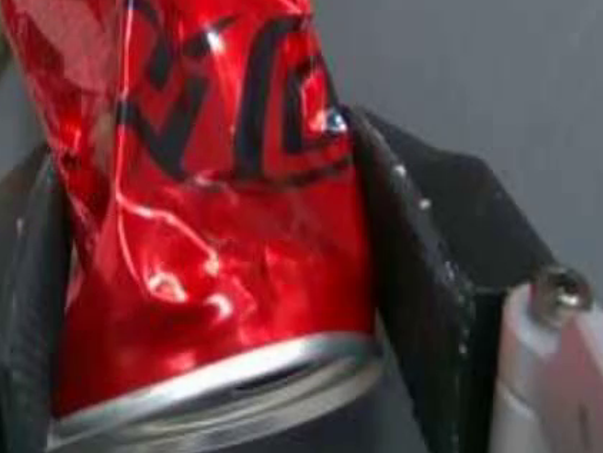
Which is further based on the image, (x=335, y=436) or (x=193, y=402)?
(x=335, y=436)

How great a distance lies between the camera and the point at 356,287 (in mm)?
102

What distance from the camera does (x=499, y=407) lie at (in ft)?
0.296

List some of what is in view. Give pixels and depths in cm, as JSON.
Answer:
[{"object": "crushed red can", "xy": [150, 15], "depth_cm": 9.9}]

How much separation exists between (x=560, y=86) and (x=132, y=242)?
3.18 inches

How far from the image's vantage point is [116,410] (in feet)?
0.302

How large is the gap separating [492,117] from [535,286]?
0.176 feet

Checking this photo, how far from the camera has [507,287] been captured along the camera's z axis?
3.43 inches

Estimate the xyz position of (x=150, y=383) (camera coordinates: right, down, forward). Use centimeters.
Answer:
(-2.0, 1.6, 9.1)

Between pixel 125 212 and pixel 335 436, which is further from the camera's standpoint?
pixel 335 436

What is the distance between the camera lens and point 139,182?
0.309 feet

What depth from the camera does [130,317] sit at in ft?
0.300

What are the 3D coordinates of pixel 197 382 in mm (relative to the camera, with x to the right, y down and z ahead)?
(-14, 15, 91)

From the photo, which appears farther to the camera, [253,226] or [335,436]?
[335,436]

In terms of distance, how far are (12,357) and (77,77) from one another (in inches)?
1.61

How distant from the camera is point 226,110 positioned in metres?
0.098

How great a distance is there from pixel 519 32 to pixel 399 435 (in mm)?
59

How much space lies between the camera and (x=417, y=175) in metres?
0.102
